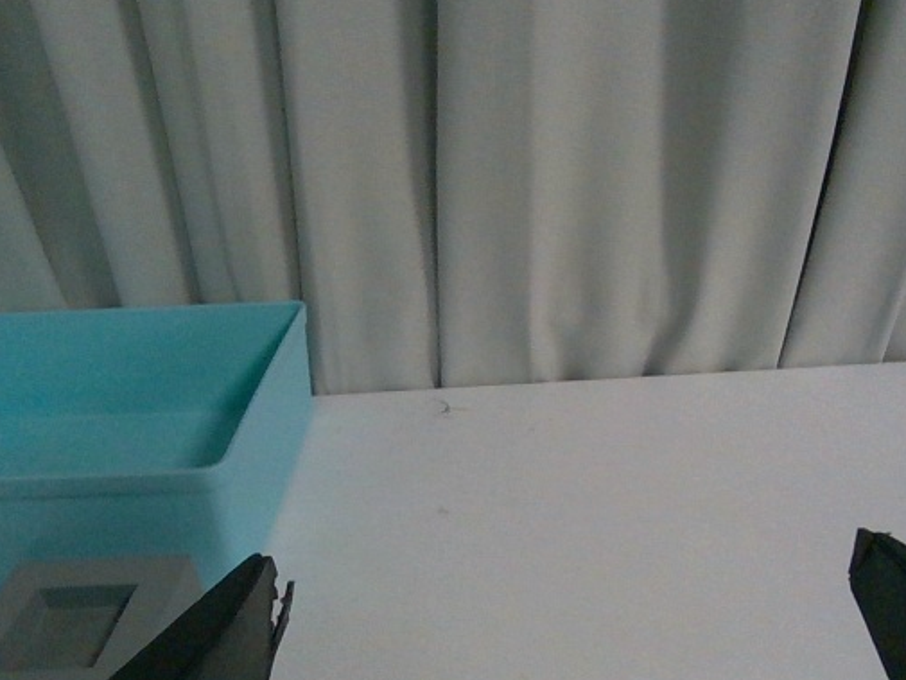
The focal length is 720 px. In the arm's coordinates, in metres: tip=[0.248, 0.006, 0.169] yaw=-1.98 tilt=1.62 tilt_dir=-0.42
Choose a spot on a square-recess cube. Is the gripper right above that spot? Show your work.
Square-recess cube: pixel (56, 650)
Spot straight below the gripper: below the image
Error right in the image ≈ -0.214 m
Error up in the image ≈ 0.165 m
Image right, in the arm's axes = (cos(yaw), sin(yaw)) = (cos(-1.98), sin(-1.98)) = (-0.398, -0.917)
Image up, in the arm's axes = (-sin(yaw), cos(yaw)) = (0.917, -0.398)
Move = error right × image right + error up × image up = -0.214 × (-0.398, -0.917) + 0.165 × (0.917, -0.398) = (0.236, 0.131) m
Target = tip + move = (0.248, 0.006) + (0.236, 0.131) = (0.484, 0.137) m
Length of the move = √(0.236² + 0.131²) = 0.270 m
Lined up (within 0.02 m)? 0.270 ≥ 0.02, so no
